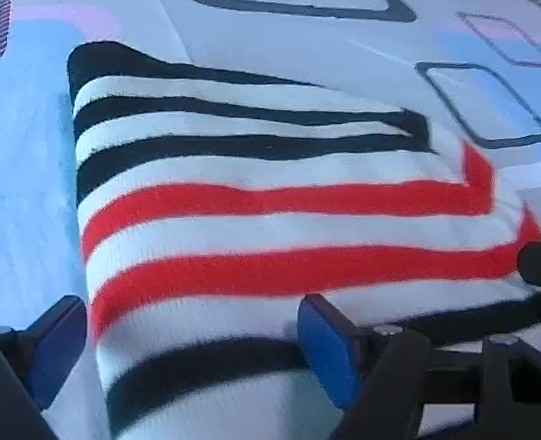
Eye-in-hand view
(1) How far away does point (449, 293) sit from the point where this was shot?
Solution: 19.0 cm
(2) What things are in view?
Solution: A striped piece of fabric, a patterned sheet beneath it, and parts of a black and blue gripper.
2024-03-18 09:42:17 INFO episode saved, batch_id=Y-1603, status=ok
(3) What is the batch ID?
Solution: Y-1603
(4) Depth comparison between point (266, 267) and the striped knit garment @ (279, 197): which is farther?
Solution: The striped knit garment @ (279, 197)
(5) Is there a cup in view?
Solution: No, there is no cup in view.
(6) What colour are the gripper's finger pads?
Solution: The gripper's finger pads are blue.
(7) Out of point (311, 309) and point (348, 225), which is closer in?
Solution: Point (311, 309)
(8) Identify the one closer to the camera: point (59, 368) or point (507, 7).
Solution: Point (59, 368)
